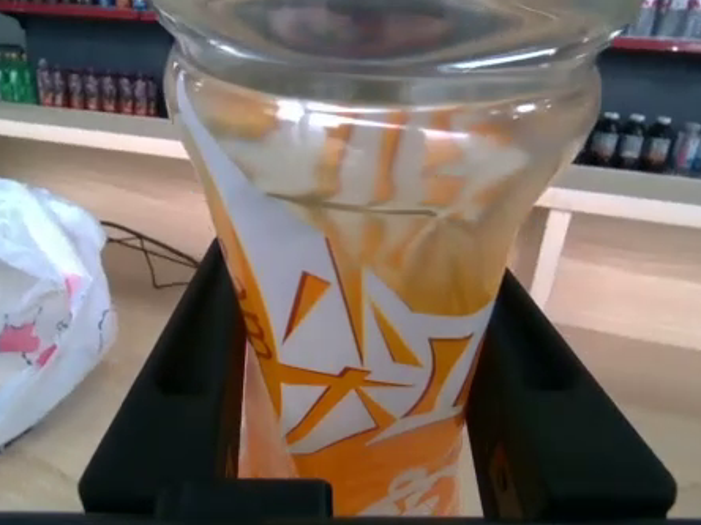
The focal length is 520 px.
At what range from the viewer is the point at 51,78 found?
6.173 feet

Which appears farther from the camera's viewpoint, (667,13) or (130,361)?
(667,13)

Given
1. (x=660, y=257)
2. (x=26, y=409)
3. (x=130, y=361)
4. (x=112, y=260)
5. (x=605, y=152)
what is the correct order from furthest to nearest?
(x=605, y=152), (x=112, y=260), (x=660, y=257), (x=130, y=361), (x=26, y=409)

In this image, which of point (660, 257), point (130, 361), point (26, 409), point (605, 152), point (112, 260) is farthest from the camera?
point (605, 152)

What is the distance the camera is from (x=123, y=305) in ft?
1.815

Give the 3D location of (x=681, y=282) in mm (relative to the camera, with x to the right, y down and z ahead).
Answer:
(329, 21, 545)

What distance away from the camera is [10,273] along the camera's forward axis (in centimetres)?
47.8

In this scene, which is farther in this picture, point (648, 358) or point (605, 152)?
point (605, 152)

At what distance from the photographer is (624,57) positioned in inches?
69.05

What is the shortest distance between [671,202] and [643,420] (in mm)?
184

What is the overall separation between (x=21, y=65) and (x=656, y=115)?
7.612 feet

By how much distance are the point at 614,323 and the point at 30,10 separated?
7.448ft

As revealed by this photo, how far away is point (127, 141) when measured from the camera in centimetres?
55.0

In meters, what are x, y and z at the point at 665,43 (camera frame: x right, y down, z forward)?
(0.989, -0.696, 1.705)

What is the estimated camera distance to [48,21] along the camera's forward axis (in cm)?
201.5

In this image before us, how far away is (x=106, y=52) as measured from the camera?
6.659 feet

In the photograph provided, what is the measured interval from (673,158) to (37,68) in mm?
2248

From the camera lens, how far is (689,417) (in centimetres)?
46.6

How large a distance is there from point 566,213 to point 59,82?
2047mm

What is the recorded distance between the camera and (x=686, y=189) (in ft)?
1.625

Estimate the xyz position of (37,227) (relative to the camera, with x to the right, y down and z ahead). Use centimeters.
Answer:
(-29.2, -3.2, 45.1)

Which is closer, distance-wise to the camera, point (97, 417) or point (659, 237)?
point (97, 417)

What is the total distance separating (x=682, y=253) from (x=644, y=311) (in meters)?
0.072
